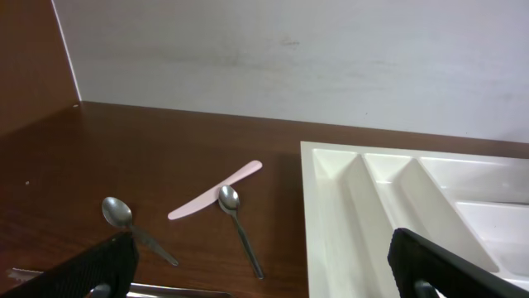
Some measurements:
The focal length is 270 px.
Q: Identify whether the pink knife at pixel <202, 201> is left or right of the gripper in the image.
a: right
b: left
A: b
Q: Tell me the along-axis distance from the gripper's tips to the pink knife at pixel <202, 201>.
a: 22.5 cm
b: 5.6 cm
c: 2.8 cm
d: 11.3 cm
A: a
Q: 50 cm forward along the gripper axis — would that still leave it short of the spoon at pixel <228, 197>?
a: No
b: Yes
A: a
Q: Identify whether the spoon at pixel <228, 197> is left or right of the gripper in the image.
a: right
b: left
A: b
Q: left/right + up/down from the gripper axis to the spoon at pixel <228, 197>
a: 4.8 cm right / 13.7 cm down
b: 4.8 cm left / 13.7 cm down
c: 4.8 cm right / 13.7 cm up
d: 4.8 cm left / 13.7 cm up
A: b
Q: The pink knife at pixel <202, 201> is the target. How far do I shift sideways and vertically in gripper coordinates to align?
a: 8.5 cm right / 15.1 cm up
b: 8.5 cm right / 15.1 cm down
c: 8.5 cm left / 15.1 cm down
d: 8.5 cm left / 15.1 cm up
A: c
